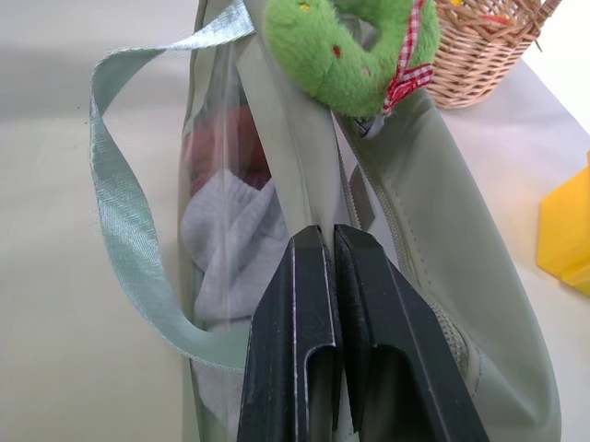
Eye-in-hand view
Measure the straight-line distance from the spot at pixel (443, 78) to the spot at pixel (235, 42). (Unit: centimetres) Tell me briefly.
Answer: roughly 33.7 centimetres
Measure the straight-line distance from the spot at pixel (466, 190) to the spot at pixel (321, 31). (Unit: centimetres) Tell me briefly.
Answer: roughly 6.4 centimetres
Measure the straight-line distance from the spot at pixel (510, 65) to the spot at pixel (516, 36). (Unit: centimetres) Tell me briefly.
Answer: roughly 4.5 centimetres
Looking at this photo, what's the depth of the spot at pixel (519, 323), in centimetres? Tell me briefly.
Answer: Roughly 9.4 centimetres.
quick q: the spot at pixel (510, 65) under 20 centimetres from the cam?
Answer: No
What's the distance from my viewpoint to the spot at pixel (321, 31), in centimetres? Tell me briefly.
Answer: Its depth is about 10.0 centimetres.
